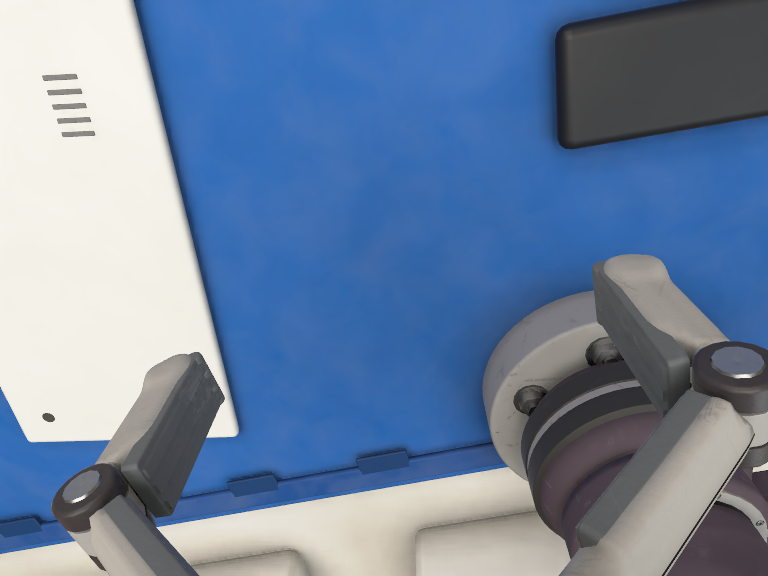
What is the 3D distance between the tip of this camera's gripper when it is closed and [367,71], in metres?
0.232

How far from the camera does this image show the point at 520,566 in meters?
0.471

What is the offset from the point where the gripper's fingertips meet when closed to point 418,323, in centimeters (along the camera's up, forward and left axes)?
(-1.6, 27.3, -2.3)

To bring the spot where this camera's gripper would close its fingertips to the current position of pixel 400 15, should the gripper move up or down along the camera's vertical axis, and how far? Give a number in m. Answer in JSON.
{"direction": "up", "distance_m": 0.162}

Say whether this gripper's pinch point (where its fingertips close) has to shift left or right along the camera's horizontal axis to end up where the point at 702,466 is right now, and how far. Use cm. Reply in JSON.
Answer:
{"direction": "right", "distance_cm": 4.0}

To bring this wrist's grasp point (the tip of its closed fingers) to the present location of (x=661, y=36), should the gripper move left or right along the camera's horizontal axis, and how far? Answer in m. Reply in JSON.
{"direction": "right", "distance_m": 0.146}

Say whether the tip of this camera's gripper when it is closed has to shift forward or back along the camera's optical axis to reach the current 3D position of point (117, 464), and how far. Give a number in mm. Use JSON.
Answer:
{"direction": "back", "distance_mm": 25}

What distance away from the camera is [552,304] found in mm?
389

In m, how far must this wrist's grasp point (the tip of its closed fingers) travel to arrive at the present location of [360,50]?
0.233

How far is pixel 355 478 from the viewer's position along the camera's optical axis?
476 mm

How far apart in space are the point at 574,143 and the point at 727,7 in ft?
0.321

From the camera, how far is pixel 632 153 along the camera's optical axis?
13.27 inches

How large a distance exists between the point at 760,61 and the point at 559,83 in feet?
0.350

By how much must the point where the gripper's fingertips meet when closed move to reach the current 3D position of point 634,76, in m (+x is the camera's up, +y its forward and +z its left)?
(0.127, 0.171, -0.136)

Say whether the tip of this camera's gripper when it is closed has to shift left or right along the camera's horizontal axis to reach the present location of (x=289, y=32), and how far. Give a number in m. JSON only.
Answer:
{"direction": "left", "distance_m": 0.056}

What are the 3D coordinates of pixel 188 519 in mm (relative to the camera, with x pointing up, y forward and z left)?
(-220, 516, 186)

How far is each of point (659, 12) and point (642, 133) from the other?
6.3cm

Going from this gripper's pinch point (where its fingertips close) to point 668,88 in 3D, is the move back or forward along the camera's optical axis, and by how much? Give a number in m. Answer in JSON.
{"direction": "forward", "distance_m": 0.174}

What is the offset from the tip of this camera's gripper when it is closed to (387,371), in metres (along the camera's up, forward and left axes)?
(-0.055, 0.296, 0.000)

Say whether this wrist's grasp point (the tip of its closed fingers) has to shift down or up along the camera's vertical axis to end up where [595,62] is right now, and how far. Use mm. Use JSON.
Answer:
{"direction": "up", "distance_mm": 134}
